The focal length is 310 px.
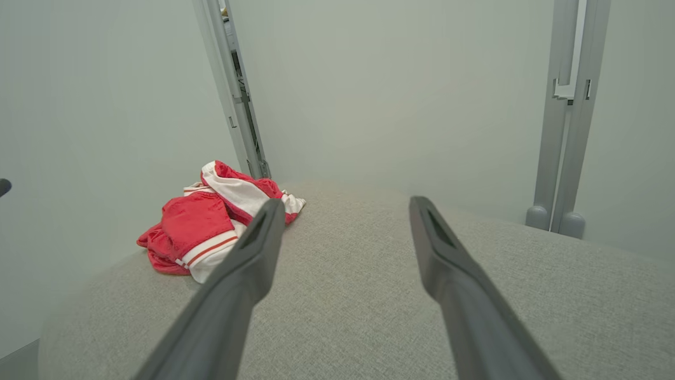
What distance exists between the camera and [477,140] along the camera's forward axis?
2.336 ft

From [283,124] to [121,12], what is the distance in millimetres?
576

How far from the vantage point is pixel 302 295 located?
33.7 centimetres

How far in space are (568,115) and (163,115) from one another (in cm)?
94.7

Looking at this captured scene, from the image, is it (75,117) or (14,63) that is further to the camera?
(75,117)

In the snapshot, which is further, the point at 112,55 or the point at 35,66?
the point at 112,55

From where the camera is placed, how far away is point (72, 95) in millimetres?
691

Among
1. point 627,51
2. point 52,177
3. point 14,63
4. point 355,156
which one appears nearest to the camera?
point 627,51

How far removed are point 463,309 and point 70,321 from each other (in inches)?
19.67

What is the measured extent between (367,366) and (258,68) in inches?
43.37

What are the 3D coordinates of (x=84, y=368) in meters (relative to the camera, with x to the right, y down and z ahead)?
(-0.260, 0.184, 0.315)

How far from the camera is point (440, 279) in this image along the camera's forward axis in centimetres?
8.3

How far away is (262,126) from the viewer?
125.9 cm

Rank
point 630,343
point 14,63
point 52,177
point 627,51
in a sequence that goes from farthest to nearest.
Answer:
point 52,177
point 14,63
point 627,51
point 630,343

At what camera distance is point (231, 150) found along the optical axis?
1002 mm

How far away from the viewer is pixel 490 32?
608 millimetres

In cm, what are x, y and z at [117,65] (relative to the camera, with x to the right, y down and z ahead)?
(-53.5, -30.3, 74.0)

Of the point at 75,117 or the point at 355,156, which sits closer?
the point at 75,117

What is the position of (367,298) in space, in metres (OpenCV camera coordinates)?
(0.031, 0.109, 0.318)

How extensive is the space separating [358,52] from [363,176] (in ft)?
1.204

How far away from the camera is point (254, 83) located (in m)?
1.178

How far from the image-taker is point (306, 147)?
112.8 cm

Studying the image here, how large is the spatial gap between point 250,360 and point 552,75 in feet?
2.192
